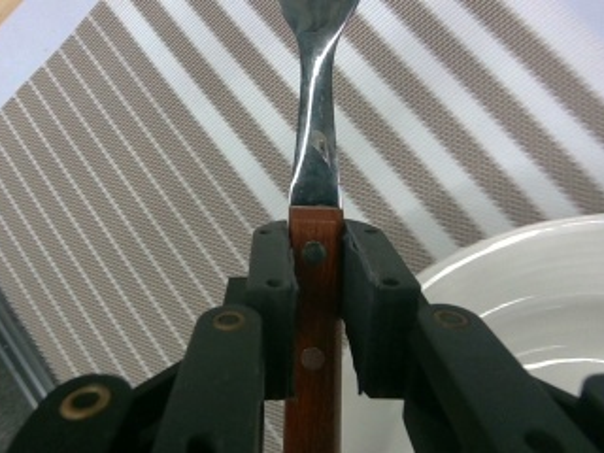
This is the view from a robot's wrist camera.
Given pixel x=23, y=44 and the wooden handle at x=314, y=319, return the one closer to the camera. wooden handle at x=314, y=319
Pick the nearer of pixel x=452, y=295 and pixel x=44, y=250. pixel x=452, y=295
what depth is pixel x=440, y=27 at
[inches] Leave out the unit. 7.3
